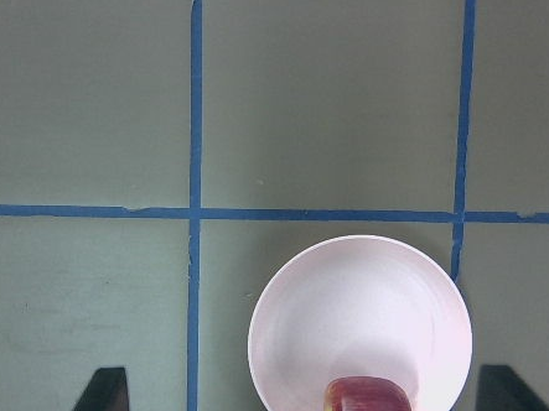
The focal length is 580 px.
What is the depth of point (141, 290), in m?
0.53
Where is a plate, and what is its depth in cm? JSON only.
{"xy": [361, 305], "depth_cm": 52.9}
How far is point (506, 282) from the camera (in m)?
0.53
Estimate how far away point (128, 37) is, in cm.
50.6
